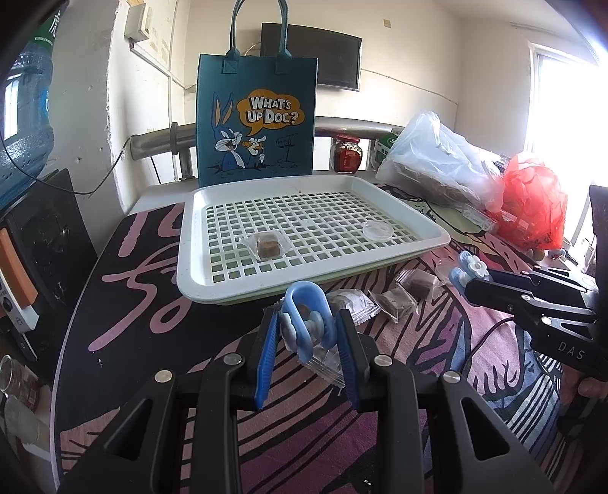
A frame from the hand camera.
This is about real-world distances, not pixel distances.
The vector from the point at (401, 208) to the point at (402, 204) has a length of 1 centimetre.
The vector from the point at (157, 281) to the point at (301, 193) has a length of 28 centimetres.
The vector from the point at (304, 376) to the point at (198, 347) has a length of 8 centimetres.
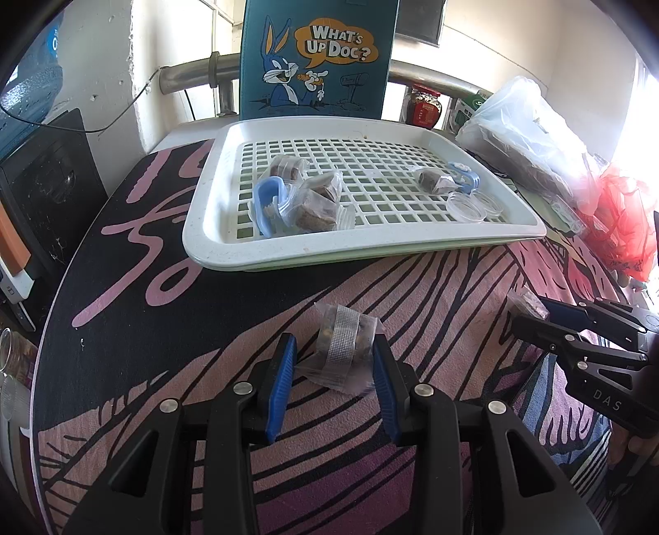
The vector from the point at (365, 277) to the point at (344, 122) has a length of 25 centimetres.
The vector from the point at (363, 143) to the point at (172, 365) has a length of 32 centimetres.
The vector from the point at (522, 238) to the point at (332, 222) has a length of 16 centimetres.
